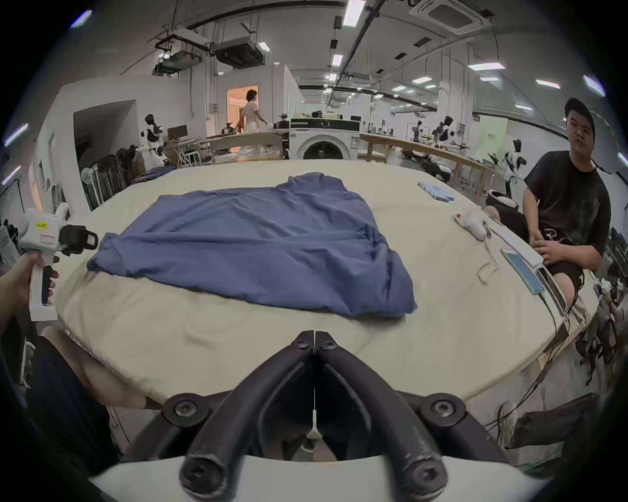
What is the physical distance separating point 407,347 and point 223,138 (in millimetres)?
1855

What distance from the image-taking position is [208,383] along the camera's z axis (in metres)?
0.129

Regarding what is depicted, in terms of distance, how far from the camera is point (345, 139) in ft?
4.413

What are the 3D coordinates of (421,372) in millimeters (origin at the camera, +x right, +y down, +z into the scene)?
(110, 124, 143)

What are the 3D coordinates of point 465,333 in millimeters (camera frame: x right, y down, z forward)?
(194, 105, 170)

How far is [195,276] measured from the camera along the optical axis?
0.753 ft

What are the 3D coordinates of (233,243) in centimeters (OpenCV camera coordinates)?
(-13.6, -1.3, 29.5)

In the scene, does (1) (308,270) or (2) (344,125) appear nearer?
(1) (308,270)

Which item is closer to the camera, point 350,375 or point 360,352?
point 350,375

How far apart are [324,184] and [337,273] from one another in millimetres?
351

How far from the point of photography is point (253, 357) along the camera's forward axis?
0.159 meters

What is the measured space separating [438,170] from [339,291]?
4428mm

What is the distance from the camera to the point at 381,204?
467 millimetres

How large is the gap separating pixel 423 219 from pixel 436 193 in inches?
11.73

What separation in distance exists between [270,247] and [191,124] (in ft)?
22.179

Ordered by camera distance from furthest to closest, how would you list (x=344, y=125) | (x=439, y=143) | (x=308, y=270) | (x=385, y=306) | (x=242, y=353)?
1. (x=439, y=143)
2. (x=344, y=125)
3. (x=308, y=270)
4. (x=385, y=306)
5. (x=242, y=353)

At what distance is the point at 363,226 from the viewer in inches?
12.61

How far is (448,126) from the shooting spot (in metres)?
2.695

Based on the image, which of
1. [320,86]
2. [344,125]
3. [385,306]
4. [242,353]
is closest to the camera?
[242,353]

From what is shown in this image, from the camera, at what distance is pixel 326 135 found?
4.353 feet

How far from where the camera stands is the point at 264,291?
21.4cm

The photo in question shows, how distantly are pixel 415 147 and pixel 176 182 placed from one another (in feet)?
5.913

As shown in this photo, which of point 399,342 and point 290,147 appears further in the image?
point 290,147
